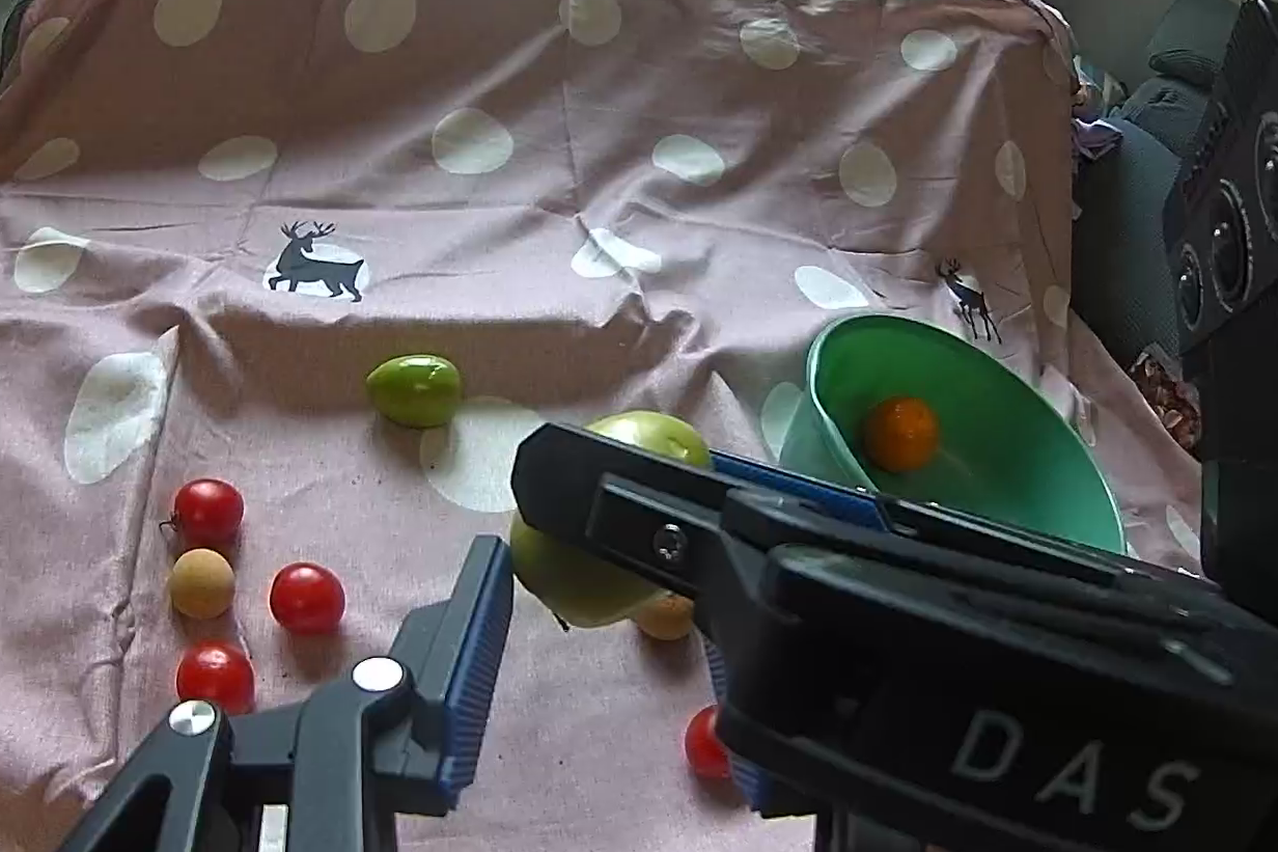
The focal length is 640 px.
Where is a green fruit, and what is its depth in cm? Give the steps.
Position in the image: (416, 388)
Edges: (368, 391), (461, 391)
Span in the image = 461 - 368 = 93 px
True span: about 4.4 cm
Distance = focal length * true span / span in the image = 640 * 4.4 / 93 = 30.3 cm
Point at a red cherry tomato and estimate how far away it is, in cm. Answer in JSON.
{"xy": [307, 599], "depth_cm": 20.1}
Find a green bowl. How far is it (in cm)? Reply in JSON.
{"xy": [1010, 463], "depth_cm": 34.3}
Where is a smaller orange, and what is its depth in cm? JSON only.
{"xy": [900, 431], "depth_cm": 33.9}
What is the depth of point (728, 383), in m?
0.34
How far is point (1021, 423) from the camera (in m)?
0.34
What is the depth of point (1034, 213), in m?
0.61
